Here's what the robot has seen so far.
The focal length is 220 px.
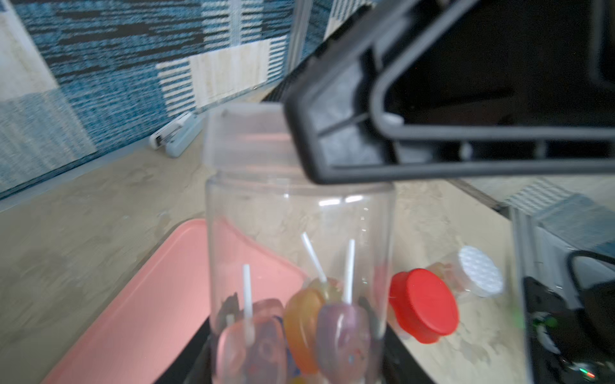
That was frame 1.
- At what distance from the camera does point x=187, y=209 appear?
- 347 millimetres.
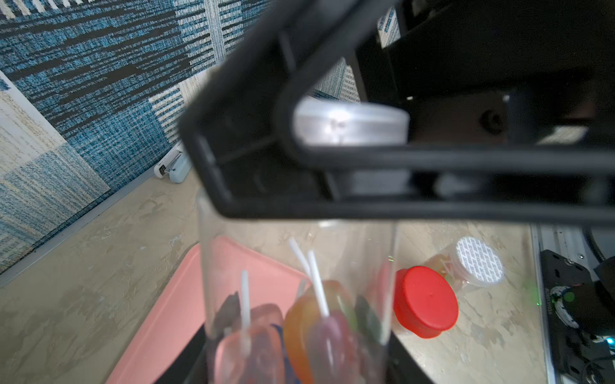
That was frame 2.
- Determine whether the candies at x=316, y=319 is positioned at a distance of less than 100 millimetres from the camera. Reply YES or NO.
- YES.
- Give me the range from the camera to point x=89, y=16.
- 296 millimetres.
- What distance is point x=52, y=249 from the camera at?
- 336 millimetres.
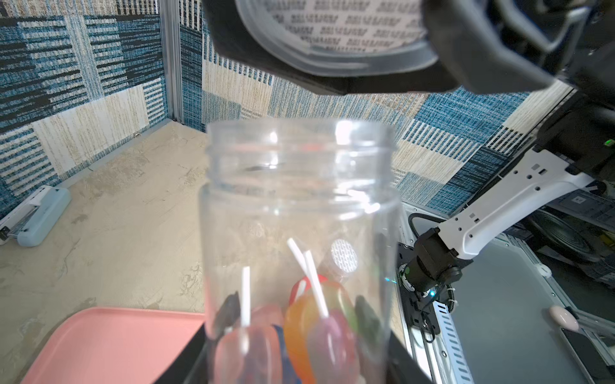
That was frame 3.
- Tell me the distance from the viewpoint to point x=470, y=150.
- 607 millimetres.
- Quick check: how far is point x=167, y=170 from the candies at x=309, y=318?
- 570 millimetres.
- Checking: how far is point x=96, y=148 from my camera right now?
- 500 millimetres.
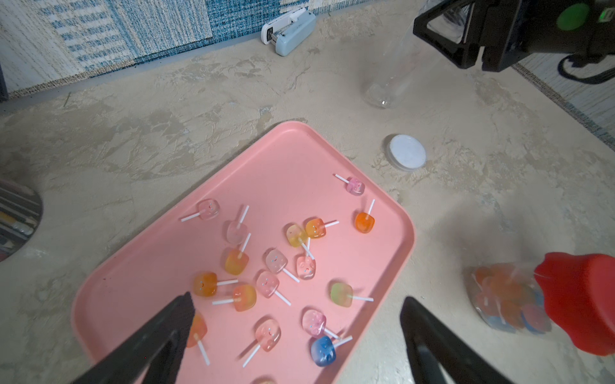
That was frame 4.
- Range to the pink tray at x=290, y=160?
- 282 millimetres.
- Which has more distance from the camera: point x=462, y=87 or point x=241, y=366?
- Point x=462, y=87.
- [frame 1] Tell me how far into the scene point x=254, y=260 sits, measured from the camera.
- 63 millimetres.
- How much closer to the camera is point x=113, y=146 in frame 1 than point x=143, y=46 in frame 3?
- 129 millimetres.
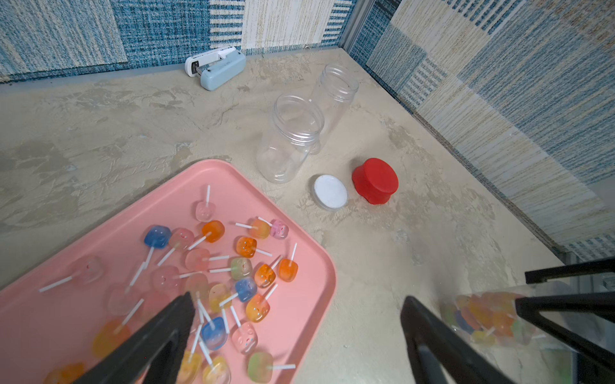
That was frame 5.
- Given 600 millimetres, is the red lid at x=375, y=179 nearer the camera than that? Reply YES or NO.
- YES.
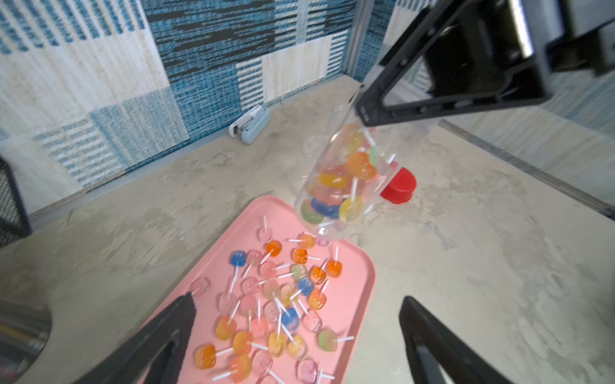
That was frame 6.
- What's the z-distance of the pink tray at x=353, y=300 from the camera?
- 291 millimetres.
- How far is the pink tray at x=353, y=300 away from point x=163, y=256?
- 272 millimetres.
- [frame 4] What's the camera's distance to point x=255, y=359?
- 192 millimetres.
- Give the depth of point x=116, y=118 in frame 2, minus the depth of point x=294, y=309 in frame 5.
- 150 millimetres.
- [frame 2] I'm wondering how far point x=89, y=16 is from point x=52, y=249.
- 330 millimetres.
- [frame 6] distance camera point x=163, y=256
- 309 millimetres.
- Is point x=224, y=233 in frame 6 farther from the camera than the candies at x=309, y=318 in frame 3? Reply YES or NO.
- YES.
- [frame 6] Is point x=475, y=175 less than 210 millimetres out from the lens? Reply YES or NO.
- NO.
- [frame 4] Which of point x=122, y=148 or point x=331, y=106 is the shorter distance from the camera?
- Point x=122, y=148.
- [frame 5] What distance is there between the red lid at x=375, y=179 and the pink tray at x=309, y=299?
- 192 millimetres.
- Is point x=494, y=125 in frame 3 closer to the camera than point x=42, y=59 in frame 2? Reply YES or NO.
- NO.
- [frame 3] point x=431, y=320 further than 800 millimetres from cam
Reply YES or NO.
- NO.
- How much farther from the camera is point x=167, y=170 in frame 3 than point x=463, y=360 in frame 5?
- 456 millimetres.
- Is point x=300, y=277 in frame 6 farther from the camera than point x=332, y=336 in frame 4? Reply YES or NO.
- YES.
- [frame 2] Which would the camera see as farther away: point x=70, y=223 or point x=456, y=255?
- Point x=70, y=223.
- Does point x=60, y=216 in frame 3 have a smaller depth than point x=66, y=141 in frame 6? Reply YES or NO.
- NO.
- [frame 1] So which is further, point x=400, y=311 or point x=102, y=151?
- Point x=102, y=151.
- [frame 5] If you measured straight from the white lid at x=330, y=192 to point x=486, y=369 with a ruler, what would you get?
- 259 millimetres.
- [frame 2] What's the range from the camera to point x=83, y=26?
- 295 millimetres.
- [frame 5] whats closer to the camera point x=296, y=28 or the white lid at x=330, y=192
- The white lid at x=330, y=192.
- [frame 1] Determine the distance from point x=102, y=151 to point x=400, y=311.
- 522 millimetres.
